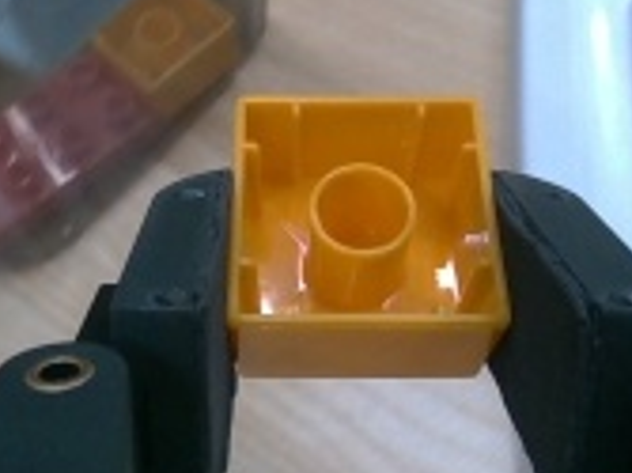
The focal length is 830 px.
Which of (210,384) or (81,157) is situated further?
(81,157)

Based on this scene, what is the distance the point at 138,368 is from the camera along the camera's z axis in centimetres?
7.3

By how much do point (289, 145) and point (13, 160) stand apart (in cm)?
9.9

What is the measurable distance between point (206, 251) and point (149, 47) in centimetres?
13.2

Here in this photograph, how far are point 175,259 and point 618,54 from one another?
0.201m

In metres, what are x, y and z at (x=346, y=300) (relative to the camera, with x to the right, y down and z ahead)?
(0.003, 0.007, 0.094)

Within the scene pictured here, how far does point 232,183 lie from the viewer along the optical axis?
9.7cm

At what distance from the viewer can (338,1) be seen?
10.42 inches

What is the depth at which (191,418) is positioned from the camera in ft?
0.244

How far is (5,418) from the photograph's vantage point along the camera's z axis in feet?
0.206

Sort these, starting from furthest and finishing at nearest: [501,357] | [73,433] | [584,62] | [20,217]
[584,62], [20,217], [501,357], [73,433]

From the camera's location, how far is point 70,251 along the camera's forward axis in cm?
22.3

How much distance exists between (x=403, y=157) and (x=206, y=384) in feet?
0.145

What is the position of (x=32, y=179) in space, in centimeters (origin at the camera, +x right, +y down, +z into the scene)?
(-6.7, -1.3, 19.0)

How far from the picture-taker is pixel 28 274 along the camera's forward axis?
22.0cm

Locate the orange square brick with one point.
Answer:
[365,236]

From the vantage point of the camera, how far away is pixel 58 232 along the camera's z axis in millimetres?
216

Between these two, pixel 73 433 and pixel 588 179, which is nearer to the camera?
pixel 73 433
